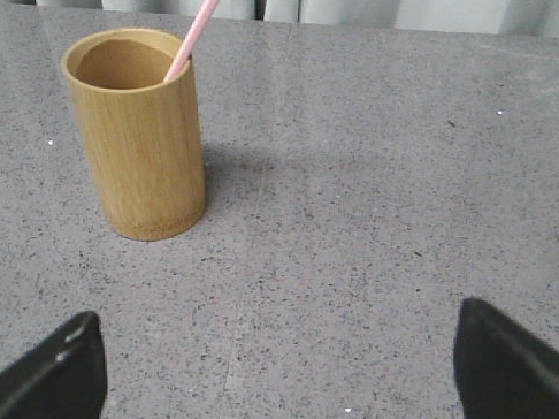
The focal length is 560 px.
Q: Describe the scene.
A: A tan, bamboo-like cup stands on a speckled gray surface with a thin pink stick leaning in it. Two dark, blurry gripper fingers show at the bottom corners, and the rest of the surface is mostly empty.
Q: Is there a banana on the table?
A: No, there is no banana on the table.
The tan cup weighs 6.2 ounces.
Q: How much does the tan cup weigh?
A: The tan cup weighs 6.2 ounces.
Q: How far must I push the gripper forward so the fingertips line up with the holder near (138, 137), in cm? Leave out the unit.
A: 24.1
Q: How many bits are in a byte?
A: There are eight bits in a byte.
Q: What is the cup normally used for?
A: Holding drinks or small items.
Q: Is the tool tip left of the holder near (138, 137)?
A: no
